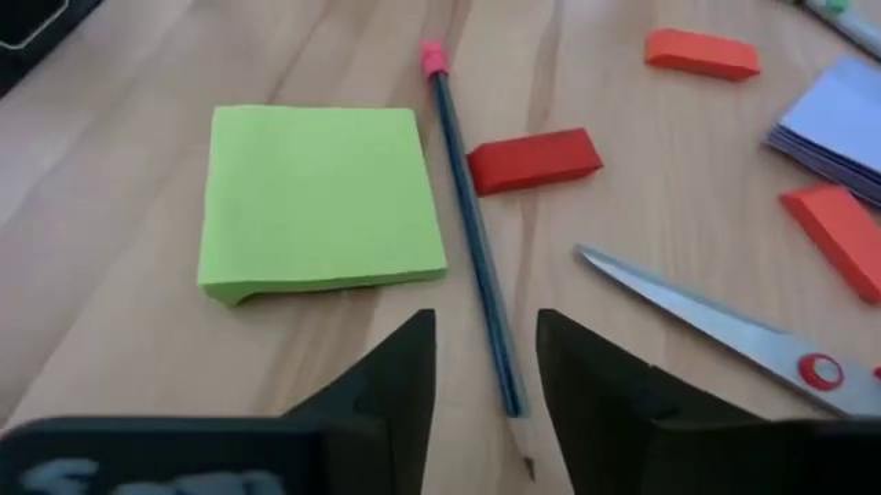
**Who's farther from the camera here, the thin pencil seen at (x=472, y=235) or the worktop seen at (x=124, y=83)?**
worktop

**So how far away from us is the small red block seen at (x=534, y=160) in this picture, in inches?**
6.7

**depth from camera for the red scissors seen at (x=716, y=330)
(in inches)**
5.5

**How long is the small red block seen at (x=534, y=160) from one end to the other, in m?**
0.050

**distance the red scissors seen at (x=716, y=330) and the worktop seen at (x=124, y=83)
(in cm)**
25.5

